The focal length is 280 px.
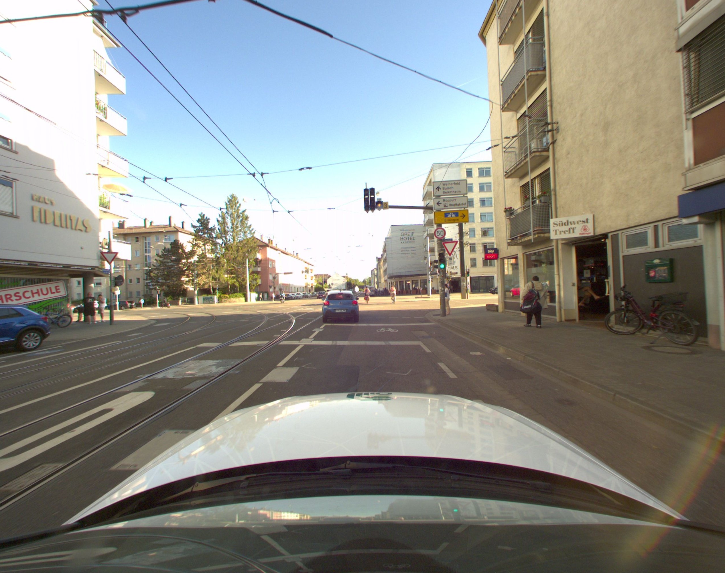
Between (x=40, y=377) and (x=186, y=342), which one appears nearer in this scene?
(x=40, y=377)

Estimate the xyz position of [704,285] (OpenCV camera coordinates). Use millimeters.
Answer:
(6548, -7, 5237)

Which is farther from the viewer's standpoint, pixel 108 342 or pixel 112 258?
pixel 112 258

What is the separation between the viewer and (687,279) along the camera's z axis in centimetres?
559

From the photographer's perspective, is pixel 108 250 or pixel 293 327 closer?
pixel 293 327

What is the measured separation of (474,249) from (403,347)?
164 ft

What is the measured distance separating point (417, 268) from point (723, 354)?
60364 millimetres

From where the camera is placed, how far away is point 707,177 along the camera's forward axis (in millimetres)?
4649

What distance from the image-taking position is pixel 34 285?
45.9 feet

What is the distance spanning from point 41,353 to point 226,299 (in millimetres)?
44637

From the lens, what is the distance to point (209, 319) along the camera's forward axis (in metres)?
17.5

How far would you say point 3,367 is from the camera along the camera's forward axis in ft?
21.7

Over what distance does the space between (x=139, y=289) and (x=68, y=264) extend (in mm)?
52397

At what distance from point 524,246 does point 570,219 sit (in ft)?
10.9

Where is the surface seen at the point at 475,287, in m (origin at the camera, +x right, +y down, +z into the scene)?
(21.63, 0.29, 52.87)

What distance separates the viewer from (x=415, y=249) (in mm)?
64524

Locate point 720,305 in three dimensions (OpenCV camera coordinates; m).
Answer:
(6.50, 0.35, 4.95)

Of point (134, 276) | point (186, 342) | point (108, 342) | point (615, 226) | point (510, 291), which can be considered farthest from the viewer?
point (134, 276)

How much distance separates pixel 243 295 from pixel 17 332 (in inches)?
1773

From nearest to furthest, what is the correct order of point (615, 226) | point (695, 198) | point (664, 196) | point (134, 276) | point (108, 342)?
point (695, 198) < point (664, 196) < point (615, 226) < point (108, 342) < point (134, 276)

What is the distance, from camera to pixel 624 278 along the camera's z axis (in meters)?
6.98

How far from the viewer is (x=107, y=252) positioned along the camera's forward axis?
757 inches

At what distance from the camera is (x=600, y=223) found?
749 centimetres
